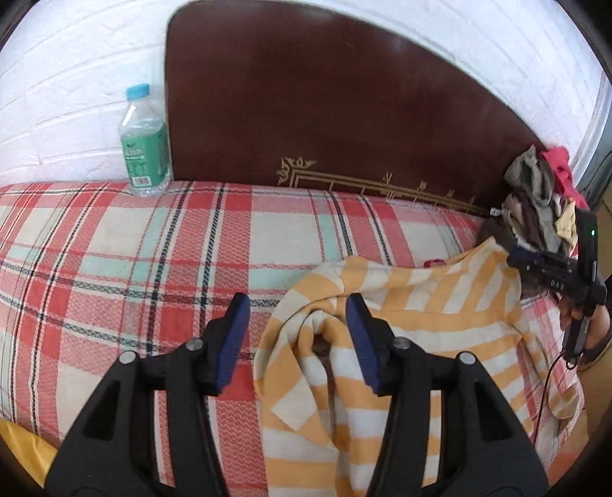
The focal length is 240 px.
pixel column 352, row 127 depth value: 268 mm
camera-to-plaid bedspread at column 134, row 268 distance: 199 mm
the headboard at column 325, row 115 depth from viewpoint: 255 mm
